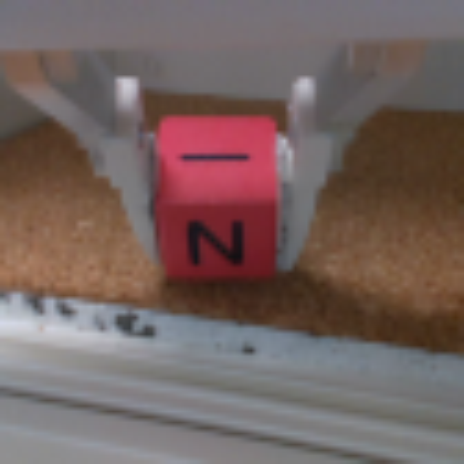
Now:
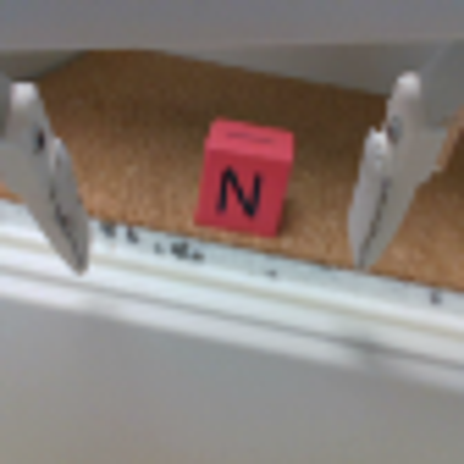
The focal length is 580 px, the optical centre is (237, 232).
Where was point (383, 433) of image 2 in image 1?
out of view
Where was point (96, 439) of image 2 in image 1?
out of view
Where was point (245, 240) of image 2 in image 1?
[209, 304]
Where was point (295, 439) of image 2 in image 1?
out of view
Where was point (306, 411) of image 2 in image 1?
out of view
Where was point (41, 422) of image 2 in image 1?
out of view
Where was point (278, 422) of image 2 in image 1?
out of view
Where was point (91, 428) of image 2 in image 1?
out of view
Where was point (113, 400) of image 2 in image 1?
out of view
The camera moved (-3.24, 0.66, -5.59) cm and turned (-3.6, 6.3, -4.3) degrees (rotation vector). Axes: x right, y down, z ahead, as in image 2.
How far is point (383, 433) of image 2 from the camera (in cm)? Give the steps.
Same point in image 1: out of view, so can't triangulate
Estimated depth ≈ 20.8 cm
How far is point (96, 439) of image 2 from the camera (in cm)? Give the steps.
Same point in image 1: out of view, so can't triangulate
Estimated depth ≈ 22.8 cm
